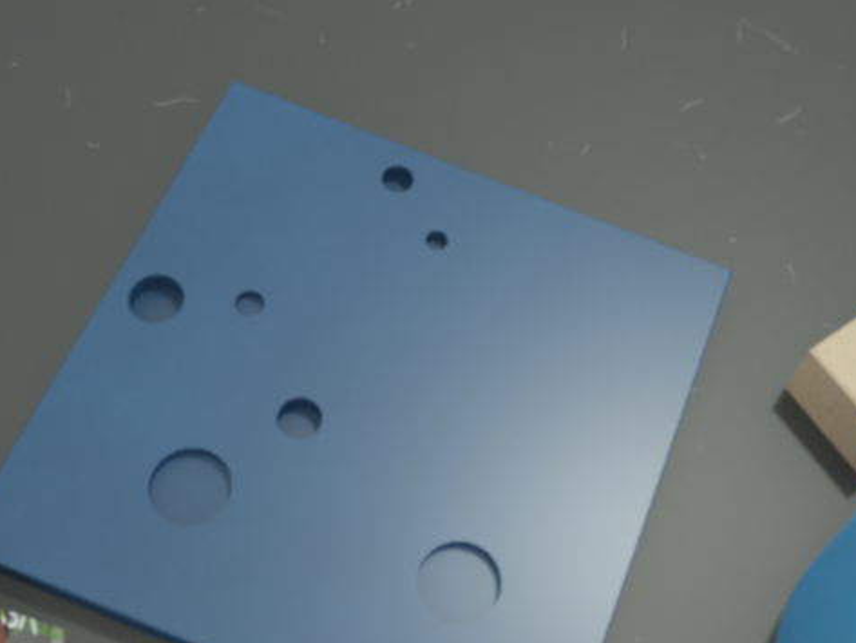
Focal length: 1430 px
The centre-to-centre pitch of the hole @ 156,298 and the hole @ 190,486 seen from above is 58 mm.
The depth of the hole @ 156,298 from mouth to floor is 8 mm.
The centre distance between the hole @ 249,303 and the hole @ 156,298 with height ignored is 26 mm.
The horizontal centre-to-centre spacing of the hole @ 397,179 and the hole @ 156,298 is 80 mm.
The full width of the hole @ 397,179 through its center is 10 mm.
